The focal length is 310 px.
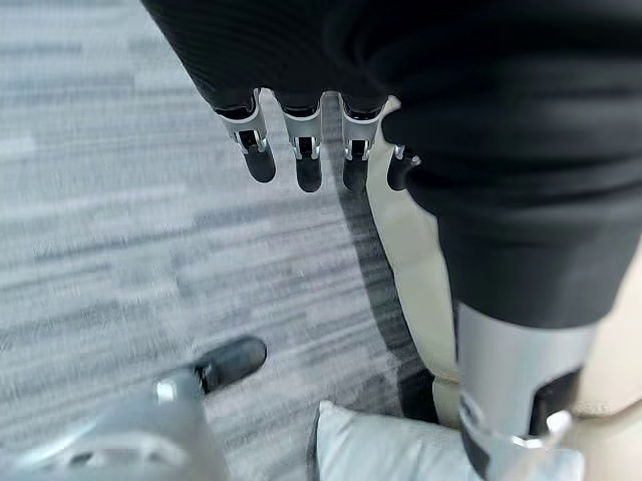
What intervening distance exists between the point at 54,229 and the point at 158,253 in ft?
0.536

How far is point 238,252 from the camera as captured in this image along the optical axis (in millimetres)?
598

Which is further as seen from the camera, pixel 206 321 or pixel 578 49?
pixel 206 321

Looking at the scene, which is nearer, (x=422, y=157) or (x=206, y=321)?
(x=422, y=157)

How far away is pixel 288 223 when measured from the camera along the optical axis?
2.062ft

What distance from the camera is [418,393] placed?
0.673m

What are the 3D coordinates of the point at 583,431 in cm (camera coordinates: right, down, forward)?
(27.7, 18.8, 34.0)

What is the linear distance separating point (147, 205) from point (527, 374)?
631 mm

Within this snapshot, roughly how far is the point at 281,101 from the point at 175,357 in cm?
52.4

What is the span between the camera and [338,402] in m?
0.613

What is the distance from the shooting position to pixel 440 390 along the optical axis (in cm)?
54.8

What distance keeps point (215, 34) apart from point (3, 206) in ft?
2.170

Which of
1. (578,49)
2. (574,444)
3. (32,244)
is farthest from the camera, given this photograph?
(32,244)

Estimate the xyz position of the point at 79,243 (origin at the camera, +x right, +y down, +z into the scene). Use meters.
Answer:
(-0.418, -0.026, 0.530)

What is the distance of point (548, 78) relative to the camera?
0.139ft

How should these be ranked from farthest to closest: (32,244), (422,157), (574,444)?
(32,244)
(574,444)
(422,157)

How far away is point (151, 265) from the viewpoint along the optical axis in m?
0.552

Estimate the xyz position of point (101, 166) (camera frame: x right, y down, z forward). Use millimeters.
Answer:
(-397, -161, 554)

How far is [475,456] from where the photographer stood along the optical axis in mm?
77

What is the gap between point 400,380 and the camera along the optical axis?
66.5cm

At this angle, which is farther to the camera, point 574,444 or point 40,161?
point 40,161

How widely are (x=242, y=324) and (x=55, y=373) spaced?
288 millimetres

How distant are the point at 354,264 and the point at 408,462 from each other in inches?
14.33
